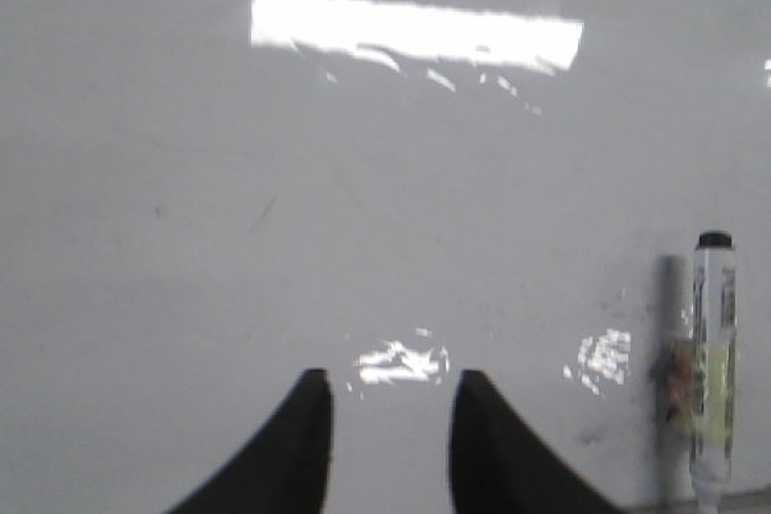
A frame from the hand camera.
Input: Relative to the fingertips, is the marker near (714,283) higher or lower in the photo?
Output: higher
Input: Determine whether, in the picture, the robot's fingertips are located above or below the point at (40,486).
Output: above
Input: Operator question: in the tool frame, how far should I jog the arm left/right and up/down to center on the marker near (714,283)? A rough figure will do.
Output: right: 14 cm and down: 5 cm
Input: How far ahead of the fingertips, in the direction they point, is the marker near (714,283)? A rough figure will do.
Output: 16 cm
